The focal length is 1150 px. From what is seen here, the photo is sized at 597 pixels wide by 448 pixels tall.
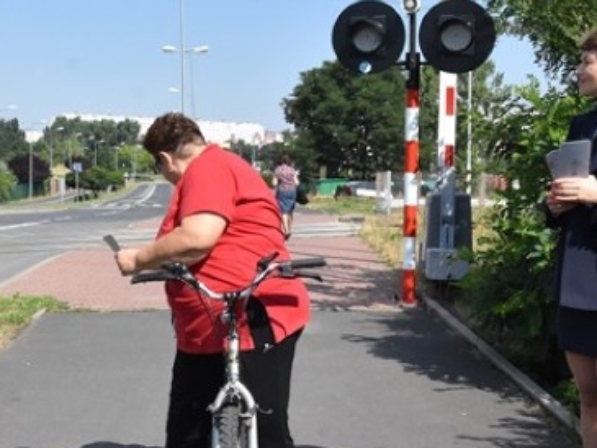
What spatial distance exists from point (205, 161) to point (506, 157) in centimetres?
430

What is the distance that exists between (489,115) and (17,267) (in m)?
10.6

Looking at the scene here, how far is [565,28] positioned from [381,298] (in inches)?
201

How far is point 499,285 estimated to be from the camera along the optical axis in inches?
317

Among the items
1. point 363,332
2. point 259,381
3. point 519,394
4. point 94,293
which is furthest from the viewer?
point 94,293

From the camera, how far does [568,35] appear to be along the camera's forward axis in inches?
307

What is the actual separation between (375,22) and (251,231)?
7067mm

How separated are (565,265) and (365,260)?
13.1 m

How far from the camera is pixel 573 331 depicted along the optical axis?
173 inches

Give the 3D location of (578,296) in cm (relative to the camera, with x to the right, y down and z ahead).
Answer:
(101, 26, 430)

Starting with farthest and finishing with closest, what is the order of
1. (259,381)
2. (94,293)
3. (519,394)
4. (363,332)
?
(94,293) → (363,332) → (519,394) → (259,381)

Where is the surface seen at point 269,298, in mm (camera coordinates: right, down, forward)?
(-112, 279, 4321)

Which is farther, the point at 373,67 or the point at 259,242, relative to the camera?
the point at 373,67

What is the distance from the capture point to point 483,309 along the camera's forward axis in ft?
27.0

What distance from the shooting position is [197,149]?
438 cm

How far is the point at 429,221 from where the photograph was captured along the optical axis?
11.8m

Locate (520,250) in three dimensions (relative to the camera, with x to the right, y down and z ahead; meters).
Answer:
(1.41, 0.17, 7.53)

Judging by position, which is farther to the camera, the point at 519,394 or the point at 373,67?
the point at 373,67

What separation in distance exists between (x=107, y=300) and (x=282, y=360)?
838 centimetres

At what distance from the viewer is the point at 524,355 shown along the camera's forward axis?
804cm

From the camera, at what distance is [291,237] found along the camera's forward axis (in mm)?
24483

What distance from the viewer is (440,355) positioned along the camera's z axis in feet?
29.0
